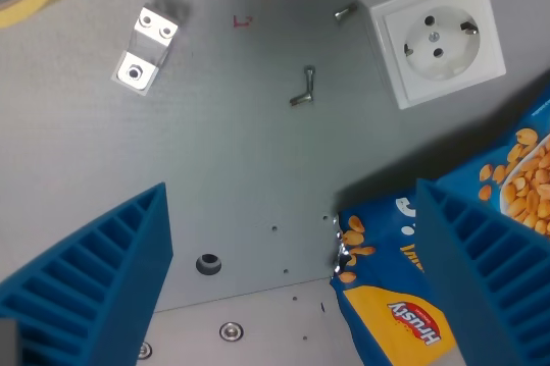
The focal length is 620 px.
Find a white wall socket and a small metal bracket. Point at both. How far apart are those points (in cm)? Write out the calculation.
White wall socket: pixel (432, 29), depth ≈ 34.5 cm
Small metal bracket: pixel (148, 48), depth ≈ 35.4 cm
Gap in the image plane ≈ 16.0 cm
Depth gap = 35.4 − 34.5 = 0.9 cm
Total distance = √(gap in the image plane² + depth gap²) = √(16.0² + 0.9²) = 16.0 cm
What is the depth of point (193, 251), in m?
0.436
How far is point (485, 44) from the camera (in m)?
0.335
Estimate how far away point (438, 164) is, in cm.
41.4
